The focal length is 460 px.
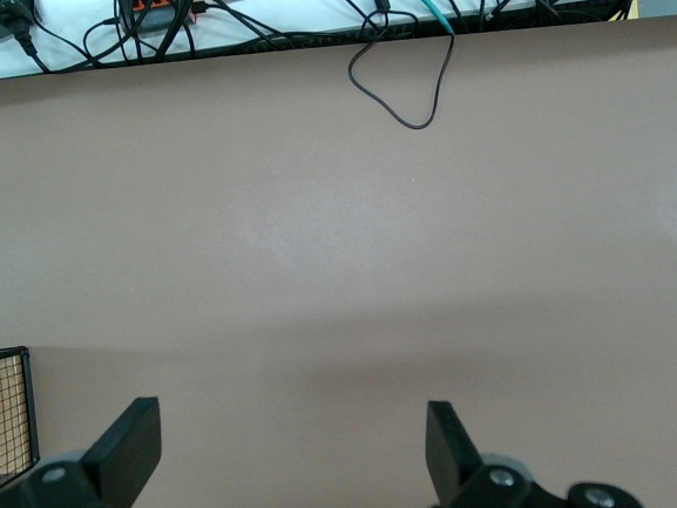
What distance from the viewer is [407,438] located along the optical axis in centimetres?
58.1

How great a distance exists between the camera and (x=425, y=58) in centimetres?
58.7

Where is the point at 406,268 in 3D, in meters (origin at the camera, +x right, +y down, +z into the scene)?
(0.087, 0.018, 0.584)

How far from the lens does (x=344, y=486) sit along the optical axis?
583mm

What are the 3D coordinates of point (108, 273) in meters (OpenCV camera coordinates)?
(-0.306, 0.027, 0.595)

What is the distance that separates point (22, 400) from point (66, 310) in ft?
0.417

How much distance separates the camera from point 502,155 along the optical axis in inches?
22.93

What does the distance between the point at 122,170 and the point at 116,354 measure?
0.245 m

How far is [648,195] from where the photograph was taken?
0.577 m

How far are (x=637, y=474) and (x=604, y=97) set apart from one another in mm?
475

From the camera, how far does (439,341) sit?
58.2 cm

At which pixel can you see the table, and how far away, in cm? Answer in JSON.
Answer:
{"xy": [290, 410], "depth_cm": 58.6}

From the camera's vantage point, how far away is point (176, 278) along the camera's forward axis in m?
0.592

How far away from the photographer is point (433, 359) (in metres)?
0.582

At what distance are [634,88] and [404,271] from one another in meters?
0.375
